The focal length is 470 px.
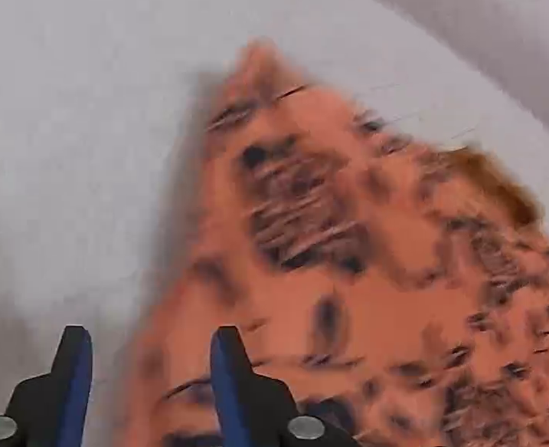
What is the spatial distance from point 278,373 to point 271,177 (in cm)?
9.2

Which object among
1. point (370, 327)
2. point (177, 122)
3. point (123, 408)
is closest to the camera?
point (123, 408)

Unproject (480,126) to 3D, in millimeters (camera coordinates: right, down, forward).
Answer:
(235, -103, 484)

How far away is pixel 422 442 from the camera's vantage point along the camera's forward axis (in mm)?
192

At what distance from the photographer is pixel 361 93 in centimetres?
37.8

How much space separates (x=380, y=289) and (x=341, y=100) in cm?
11.2

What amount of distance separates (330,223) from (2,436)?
0.18 m

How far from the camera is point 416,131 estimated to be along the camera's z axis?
39.1cm

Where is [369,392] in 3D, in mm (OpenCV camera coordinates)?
(43, 70, 190)

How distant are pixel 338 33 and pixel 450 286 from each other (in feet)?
0.89

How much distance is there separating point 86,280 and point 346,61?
309 millimetres

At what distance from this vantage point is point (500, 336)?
0.897 ft

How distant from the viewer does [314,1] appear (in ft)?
1.46

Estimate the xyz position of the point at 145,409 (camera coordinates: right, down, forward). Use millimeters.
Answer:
(-40, 62, 144)

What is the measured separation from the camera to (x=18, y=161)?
19.0 cm

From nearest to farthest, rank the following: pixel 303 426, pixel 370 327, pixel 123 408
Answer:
pixel 303 426 < pixel 123 408 < pixel 370 327

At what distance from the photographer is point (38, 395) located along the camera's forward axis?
8.3 cm

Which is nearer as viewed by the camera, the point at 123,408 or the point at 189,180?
the point at 123,408

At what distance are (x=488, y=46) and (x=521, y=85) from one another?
8.8cm

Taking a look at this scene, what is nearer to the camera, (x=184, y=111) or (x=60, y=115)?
(x=60, y=115)

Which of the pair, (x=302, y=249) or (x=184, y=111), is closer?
(x=302, y=249)

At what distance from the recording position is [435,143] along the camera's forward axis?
39.6 cm

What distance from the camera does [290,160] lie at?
234 millimetres
